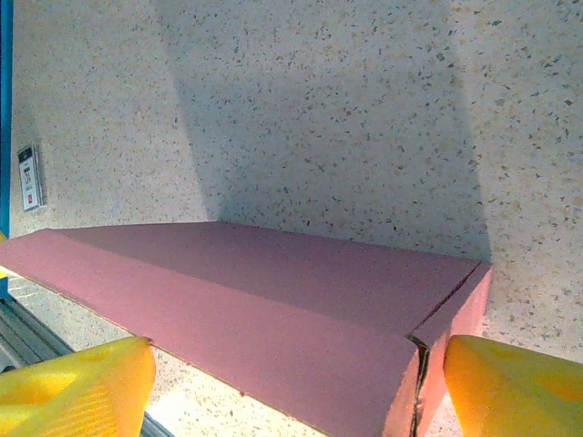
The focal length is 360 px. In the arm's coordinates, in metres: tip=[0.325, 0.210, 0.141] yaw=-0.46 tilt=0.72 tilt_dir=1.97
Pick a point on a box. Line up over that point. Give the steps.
Box: at (273, 300)
Going straight down, the gripper lands at: (298, 354)
Error right in the picture ~ -0.016 m
Error up in the picture ~ 0.010 m
Picture right, in the arm's axes = (cos(yaw), sin(yaw)) = (cos(-0.46), sin(-0.46)) = (0.896, -0.444)
Picture up, in the arm's axes = (-sin(yaw), cos(yaw)) = (0.444, 0.896)
Move = error right * picture right + error up * picture up = -0.016 * (0.896, -0.444) + 0.010 * (0.444, 0.896) = (-0.010, 0.016) m
Goal = tip + move = (0.325, 0.210) + (-0.010, 0.016) = (0.315, 0.226) m
Distance to move = sqrt((-0.010)**2 + 0.016**2) = 0.019 m
Already lined up (within 0.02 m)? 0.019 < 0.02, so yes
